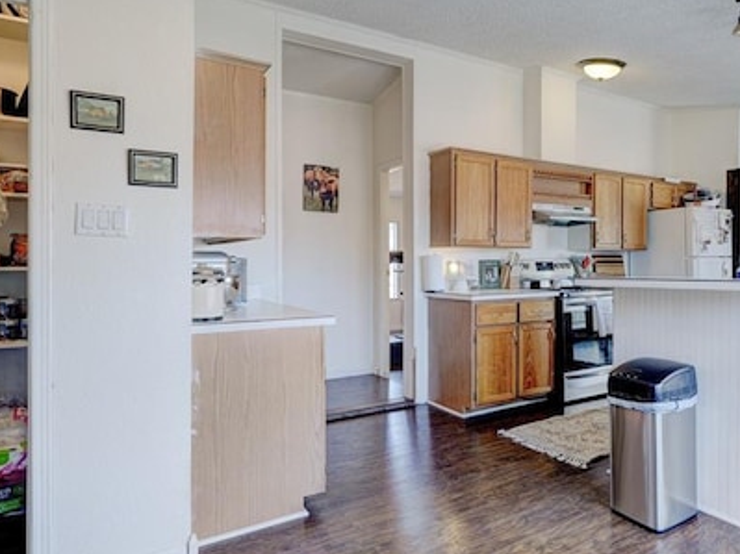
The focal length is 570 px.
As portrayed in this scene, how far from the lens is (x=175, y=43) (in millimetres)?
2275

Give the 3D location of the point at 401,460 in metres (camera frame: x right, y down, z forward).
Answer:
(0.20, 1.09, 3.39)

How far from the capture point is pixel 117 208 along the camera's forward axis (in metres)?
2.18

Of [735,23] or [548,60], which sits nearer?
[735,23]

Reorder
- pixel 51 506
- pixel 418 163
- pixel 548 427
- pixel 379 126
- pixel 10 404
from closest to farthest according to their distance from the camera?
pixel 51 506 < pixel 10 404 < pixel 548 427 < pixel 418 163 < pixel 379 126

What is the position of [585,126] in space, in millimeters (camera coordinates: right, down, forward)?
(2224, -1548, 5627)

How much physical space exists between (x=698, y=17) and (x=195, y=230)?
11.8 ft

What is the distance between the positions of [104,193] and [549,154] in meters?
3.96

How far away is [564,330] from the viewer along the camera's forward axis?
4536 mm

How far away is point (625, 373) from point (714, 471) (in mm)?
623

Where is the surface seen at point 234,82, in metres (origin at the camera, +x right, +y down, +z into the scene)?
(-0.62, -0.92, 2.76)

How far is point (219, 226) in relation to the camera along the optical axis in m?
2.76

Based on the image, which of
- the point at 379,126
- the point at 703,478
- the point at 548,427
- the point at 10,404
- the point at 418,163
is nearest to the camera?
the point at 703,478

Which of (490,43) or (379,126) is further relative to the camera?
(379,126)

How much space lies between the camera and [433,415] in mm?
4353

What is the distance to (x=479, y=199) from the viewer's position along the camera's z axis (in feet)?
15.0

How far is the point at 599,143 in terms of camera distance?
573 cm

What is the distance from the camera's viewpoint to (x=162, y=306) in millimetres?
2267

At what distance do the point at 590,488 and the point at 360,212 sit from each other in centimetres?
368

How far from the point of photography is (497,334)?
4.31 metres

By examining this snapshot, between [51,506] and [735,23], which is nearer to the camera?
[51,506]

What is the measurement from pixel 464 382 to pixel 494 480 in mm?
1258

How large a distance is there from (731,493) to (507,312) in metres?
2.15
